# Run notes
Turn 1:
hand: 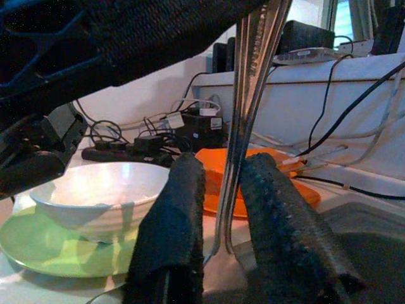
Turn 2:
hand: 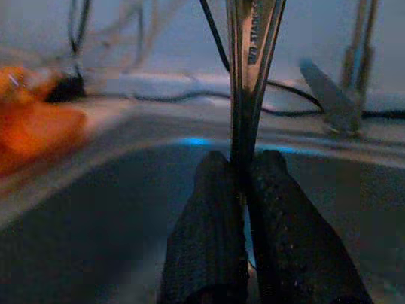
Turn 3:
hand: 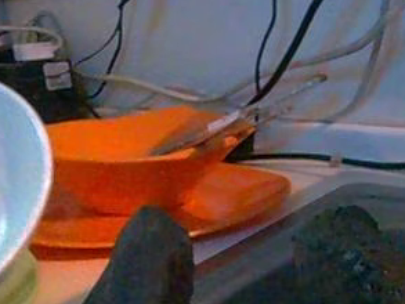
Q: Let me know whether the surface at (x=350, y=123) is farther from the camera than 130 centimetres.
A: nope
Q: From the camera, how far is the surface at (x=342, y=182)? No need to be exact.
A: 47 centimetres
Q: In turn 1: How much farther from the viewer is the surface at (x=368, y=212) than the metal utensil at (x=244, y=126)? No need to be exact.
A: 28 centimetres
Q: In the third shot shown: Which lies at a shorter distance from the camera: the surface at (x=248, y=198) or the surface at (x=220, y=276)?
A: the surface at (x=220, y=276)
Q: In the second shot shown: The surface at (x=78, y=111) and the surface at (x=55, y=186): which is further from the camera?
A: the surface at (x=78, y=111)
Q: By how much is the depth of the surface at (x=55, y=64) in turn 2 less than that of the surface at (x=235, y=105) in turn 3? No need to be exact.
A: 10 centimetres
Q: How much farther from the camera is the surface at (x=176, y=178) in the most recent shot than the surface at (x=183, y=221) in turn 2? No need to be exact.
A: 33 centimetres
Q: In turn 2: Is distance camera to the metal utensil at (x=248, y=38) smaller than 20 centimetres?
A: yep
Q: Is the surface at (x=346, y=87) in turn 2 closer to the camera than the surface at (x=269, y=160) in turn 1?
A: nope
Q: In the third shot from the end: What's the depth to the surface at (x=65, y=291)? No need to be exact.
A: 23 centimetres
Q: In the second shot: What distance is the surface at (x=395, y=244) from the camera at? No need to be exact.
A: 29 centimetres
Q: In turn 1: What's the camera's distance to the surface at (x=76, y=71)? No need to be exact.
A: 6 centimetres
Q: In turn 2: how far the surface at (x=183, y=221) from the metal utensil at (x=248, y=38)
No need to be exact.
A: 5 centimetres
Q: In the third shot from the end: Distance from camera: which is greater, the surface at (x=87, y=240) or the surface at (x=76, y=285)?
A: the surface at (x=87, y=240)
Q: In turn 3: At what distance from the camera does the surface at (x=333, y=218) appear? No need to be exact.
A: 10 centimetres
